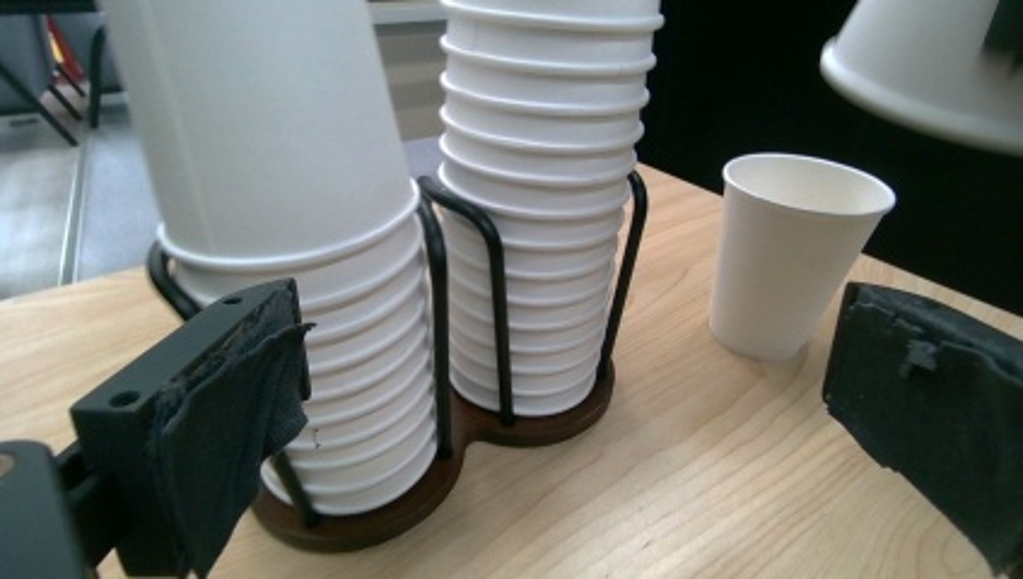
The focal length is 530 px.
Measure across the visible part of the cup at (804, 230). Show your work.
Actual size ≈ 12.6 cm
Edges: (791, 356), (812, 156)
Size in the image = √((812 - 791)² + (356 - 156)²) = 201 px
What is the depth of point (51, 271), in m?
1.612
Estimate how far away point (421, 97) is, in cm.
165.7
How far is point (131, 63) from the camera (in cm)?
13.1
